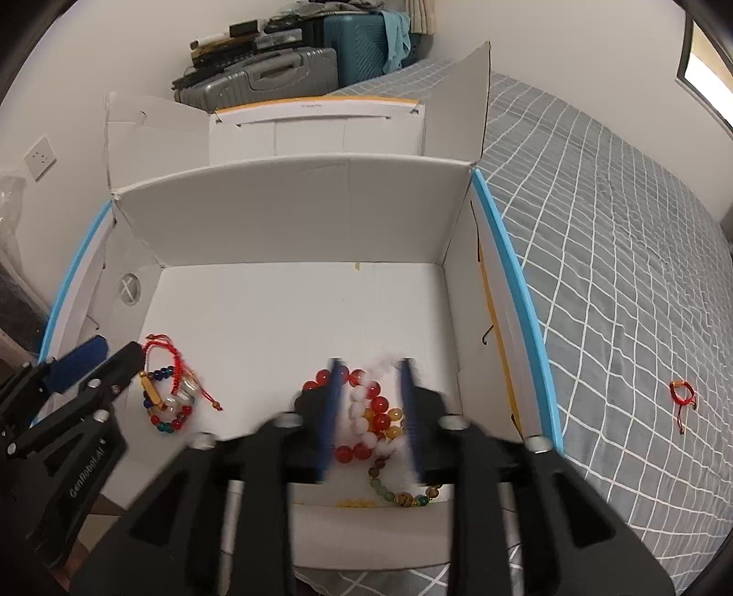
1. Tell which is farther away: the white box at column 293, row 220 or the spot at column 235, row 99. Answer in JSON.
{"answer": "spot at column 235, row 99"}
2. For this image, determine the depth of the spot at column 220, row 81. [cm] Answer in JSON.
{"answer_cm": 41.7}
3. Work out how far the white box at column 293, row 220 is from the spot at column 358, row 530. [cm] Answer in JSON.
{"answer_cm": 25.1}
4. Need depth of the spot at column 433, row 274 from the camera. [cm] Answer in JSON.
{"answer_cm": 27.2}
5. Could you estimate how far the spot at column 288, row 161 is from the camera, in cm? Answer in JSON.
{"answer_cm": 17.8}
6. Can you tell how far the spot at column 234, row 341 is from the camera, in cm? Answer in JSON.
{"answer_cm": 22.8}
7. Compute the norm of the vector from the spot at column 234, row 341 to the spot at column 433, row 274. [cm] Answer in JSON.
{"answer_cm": 19.8}
